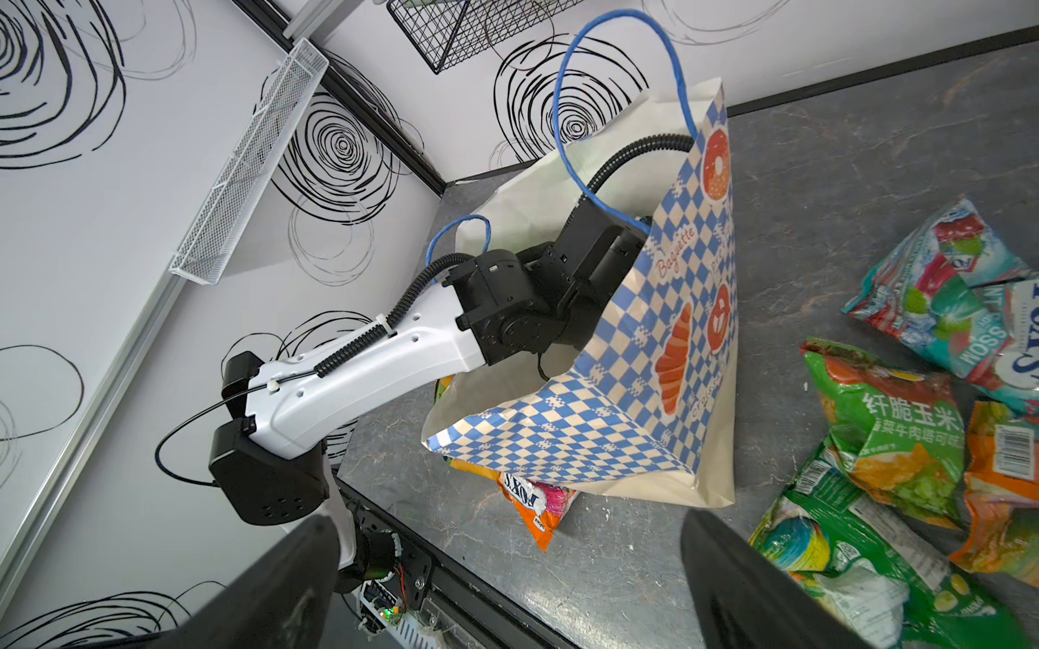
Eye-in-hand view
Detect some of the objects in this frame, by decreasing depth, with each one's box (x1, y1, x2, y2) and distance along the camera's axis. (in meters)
- white wire rack: [169, 39, 328, 284], 0.604 m
- red and orange snack bag: [450, 459, 578, 552], 0.443 m
- green snack bag: [749, 445, 1030, 649], 0.296 m
- green snack bag: [801, 339, 964, 529], 0.276 m

